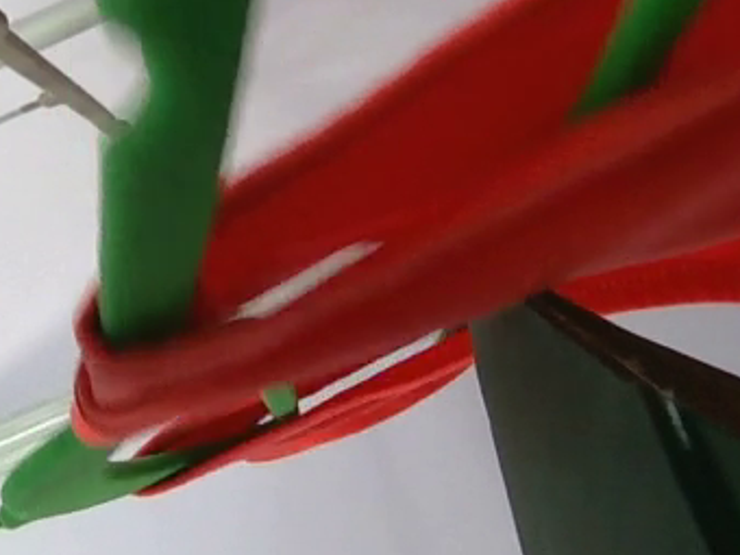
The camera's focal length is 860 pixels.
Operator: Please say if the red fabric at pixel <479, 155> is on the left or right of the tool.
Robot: Pretty sure it's right.
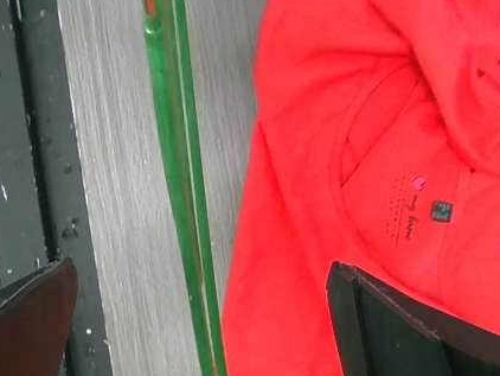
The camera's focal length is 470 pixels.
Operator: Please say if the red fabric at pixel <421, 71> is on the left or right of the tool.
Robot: Pretty sure it's right.
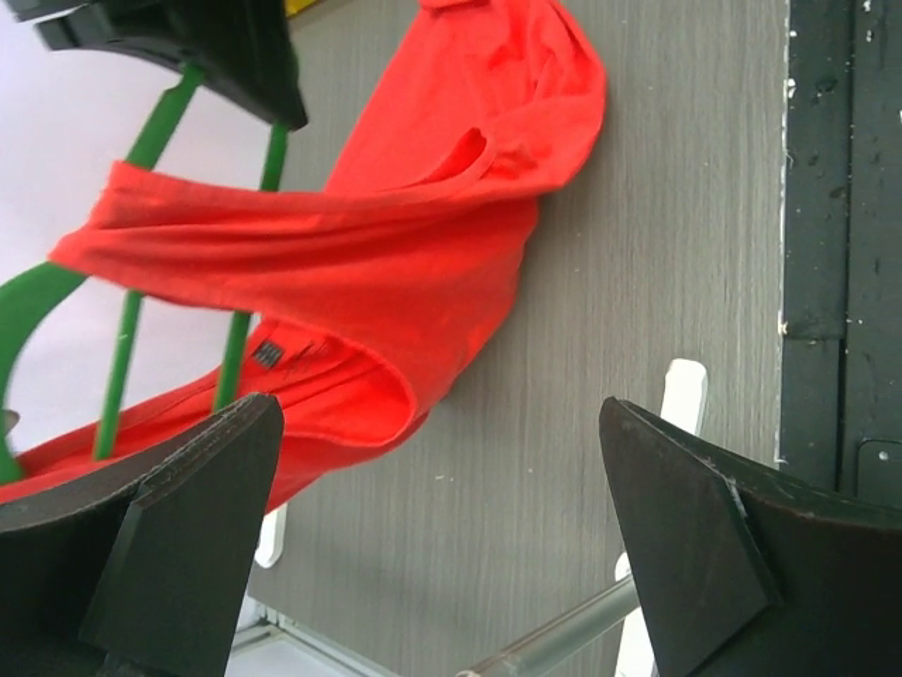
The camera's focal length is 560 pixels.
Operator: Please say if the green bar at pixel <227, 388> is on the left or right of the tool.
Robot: Pretty sure it's left.
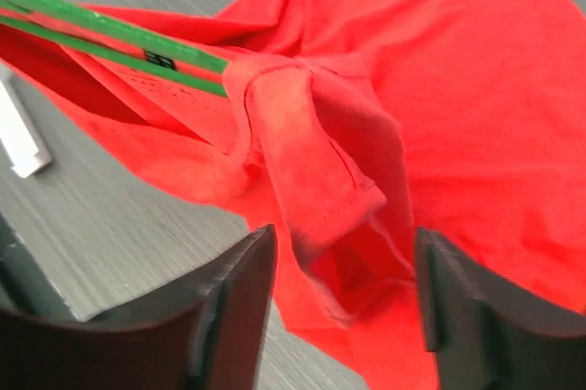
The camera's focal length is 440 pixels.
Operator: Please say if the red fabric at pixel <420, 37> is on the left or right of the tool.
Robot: Pretty sure it's right.
